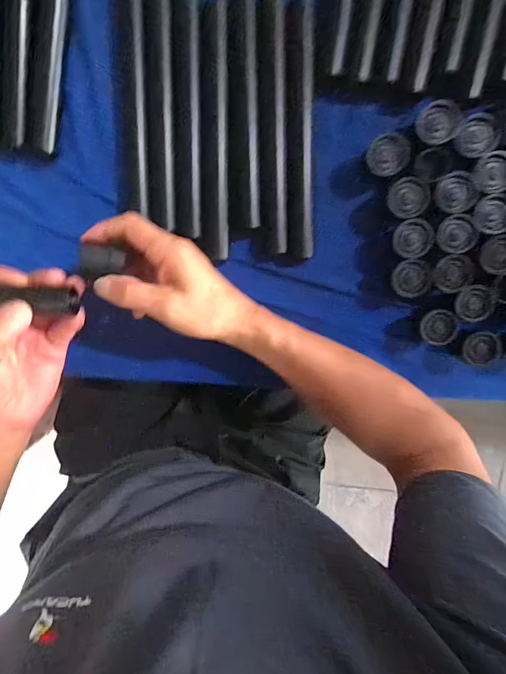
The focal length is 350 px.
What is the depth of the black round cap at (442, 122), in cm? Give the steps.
Opposite edges: (414, 122), (461, 122)
True span ~ 4.1 cm
Span in pixels = 461 - 414 = 47 px
Depth = focal length * true span / span in pixels = 350 * 4.1 / 47 = 30.5 cm
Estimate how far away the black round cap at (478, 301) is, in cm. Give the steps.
Opposite edges: (454, 303), (496, 303)
True span ~ 3.8 cm
Span in pixels = 496 - 454 = 42 px
Depth = focal length * true span / span in pixels = 350 * 3.8 / 42 = 31.7 cm
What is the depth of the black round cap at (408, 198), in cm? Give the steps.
Opposite edges: (386, 198), (431, 198)
True span ~ 4.0 cm
Span in pixels = 431 - 386 = 45 px
Depth = focal length * true span / span in pixels = 350 * 4.0 / 45 = 31.1 cm
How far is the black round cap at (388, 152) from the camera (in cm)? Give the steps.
Opposite edges: (365, 155), (411, 155)
True span ~ 4.1 cm
Span in pixels = 411 - 365 = 46 px
Depth = focal length * true span / span in pixels = 350 * 4.1 / 46 = 31.2 cm
